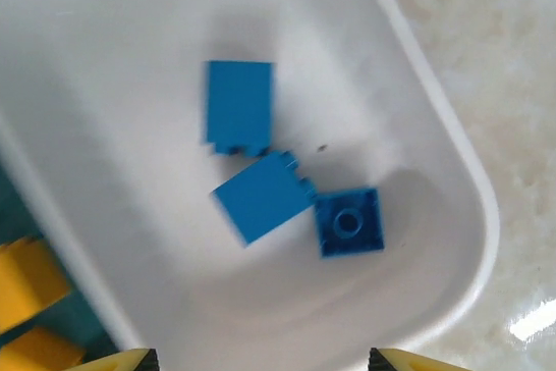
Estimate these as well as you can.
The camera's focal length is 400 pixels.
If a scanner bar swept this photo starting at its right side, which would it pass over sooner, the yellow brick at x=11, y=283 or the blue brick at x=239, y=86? the blue brick
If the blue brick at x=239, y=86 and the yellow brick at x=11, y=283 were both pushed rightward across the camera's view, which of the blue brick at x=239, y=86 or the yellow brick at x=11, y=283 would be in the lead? the blue brick
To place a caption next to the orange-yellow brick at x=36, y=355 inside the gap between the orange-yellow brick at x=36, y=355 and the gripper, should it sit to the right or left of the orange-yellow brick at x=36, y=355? right
